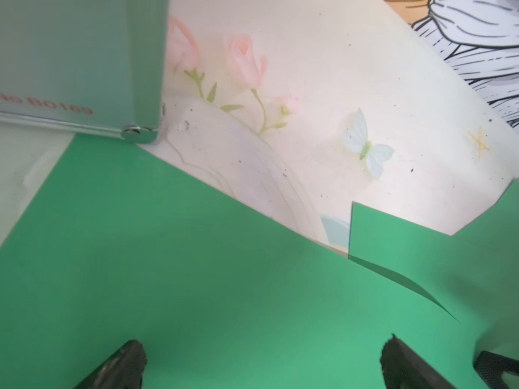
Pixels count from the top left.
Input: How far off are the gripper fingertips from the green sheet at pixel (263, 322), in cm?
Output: 2.4
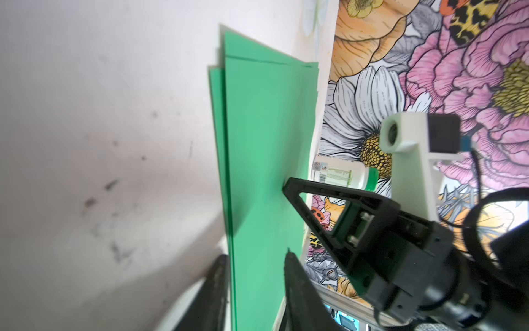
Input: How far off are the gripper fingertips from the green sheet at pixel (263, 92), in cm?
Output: 8.7
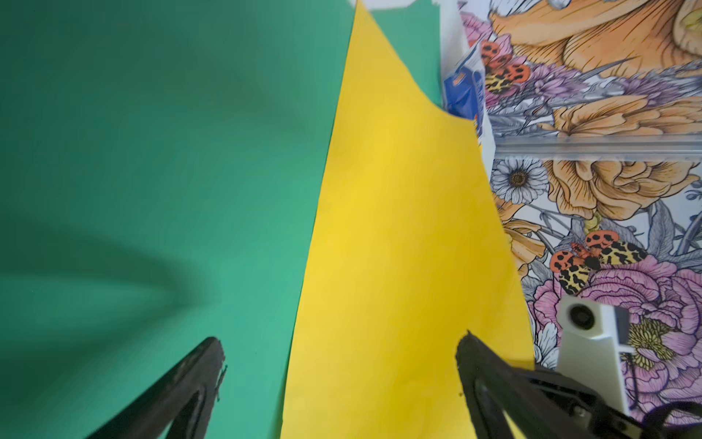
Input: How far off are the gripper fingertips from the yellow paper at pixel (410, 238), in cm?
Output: 16.5
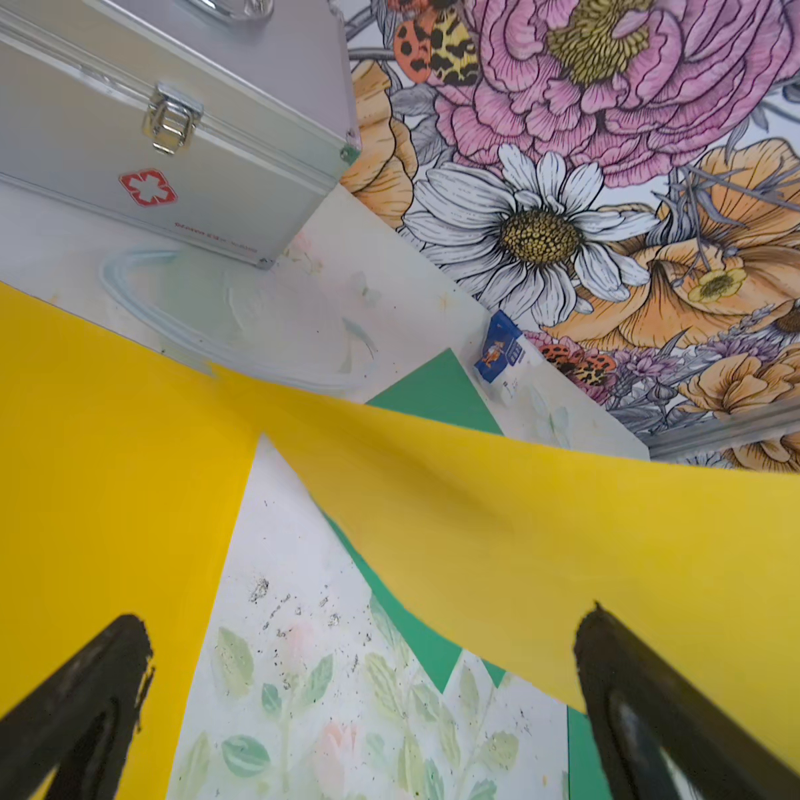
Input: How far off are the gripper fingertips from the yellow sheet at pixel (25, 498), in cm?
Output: 26.9
